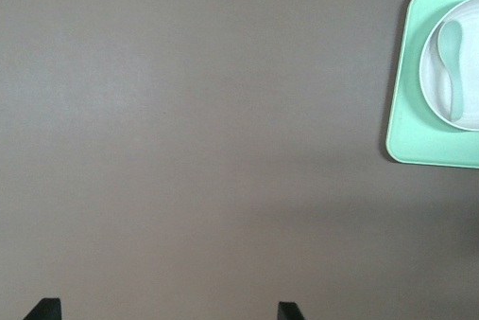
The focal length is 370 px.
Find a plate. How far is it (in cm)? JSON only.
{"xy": [474, 13], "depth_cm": 55.2}
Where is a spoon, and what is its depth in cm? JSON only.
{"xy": [451, 32], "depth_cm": 56.1}
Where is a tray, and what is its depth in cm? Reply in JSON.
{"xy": [419, 139], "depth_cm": 59.0}
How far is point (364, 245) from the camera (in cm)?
62.4
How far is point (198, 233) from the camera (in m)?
0.63
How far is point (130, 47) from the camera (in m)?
0.58
